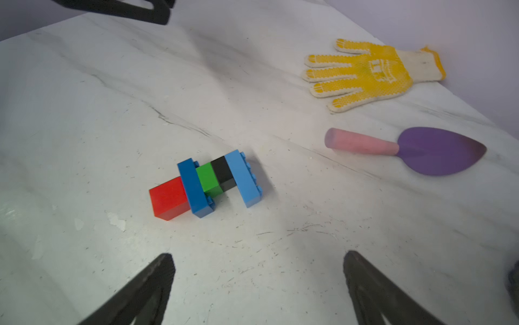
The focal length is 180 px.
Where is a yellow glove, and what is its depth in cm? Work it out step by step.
Pixel: (377, 75)
Opposite edges: (317, 82), (430, 49)
Apparent size = sqrt((430 - 317)^2 + (82 - 49)^2) = 118 px
Real size: about 21.6 cm
Distance from the camera = focal length * real size / apparent size = 180 * 21.6 / 118 = 32.9 cm
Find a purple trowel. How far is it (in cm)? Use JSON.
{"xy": [436, 151], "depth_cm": 25.2}
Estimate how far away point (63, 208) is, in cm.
24.1
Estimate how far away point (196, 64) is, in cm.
35.2
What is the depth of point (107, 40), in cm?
38.8
